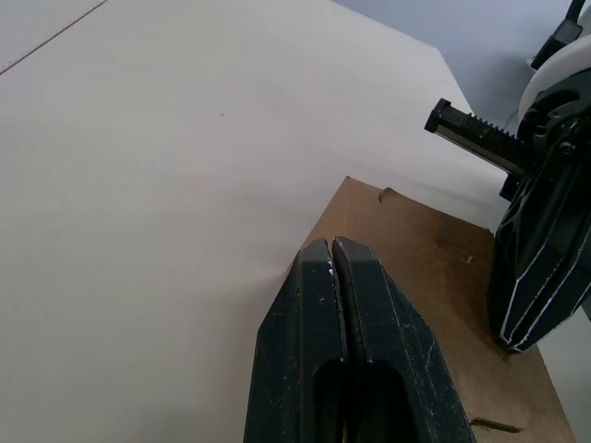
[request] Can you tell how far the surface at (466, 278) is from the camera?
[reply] 11.7 cm.
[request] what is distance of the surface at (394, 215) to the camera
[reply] 13.3 cm.
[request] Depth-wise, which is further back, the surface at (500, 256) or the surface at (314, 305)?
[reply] The surface at (500, 256).
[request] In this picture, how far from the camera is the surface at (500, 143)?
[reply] 14.9 cm.
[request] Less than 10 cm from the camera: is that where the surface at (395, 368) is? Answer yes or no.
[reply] Yes.
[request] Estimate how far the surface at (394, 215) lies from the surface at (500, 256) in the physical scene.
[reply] 3.7 cm.
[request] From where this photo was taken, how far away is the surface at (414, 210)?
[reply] 13.9 cm.
